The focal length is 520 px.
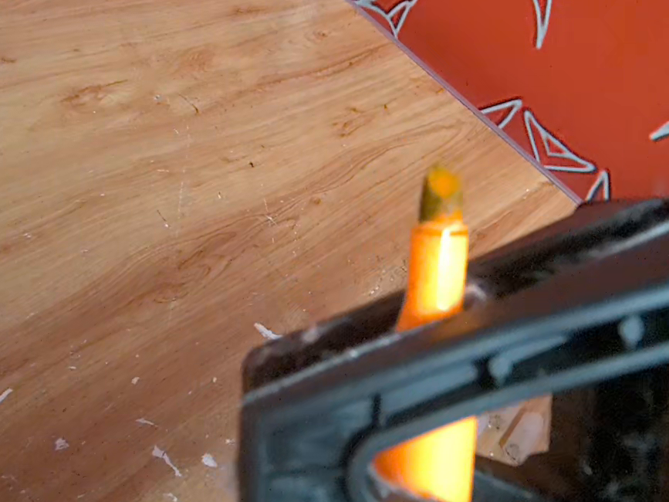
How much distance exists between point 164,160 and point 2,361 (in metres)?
0.192

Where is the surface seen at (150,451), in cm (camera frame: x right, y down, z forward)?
(-10.6, 11.0, 30.2)

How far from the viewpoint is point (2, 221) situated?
370 millimetres

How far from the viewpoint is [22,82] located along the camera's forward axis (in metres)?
0.455

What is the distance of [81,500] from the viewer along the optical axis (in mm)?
278

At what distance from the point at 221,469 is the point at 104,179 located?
0.231m

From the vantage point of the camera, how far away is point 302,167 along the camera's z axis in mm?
480

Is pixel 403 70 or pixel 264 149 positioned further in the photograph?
pixel 403 70

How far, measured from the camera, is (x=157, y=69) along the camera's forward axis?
50.9cm

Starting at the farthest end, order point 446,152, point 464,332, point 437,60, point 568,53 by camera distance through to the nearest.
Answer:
point 437,60 > point 568,53 > point 446,152 > point 464,332

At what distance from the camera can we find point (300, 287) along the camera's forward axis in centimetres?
40.0

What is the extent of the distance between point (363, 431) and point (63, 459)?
0.940 ft

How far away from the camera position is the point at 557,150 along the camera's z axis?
64.7 cm

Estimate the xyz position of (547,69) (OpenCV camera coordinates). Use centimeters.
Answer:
(25.5, -19.9, 62.0)

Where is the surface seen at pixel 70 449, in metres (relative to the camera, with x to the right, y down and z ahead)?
(-0.146, 0.105, 0.292)

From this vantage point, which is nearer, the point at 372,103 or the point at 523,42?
the point at 372,103

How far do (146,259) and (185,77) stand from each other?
0.207m

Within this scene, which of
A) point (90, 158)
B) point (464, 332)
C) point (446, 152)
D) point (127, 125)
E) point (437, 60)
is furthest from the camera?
point (437, 60)

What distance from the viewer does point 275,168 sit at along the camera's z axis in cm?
47.1

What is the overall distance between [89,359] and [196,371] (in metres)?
0.064

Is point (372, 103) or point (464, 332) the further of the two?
point (372, 103)

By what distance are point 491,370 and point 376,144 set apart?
48.2cm

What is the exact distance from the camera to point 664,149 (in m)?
0.561
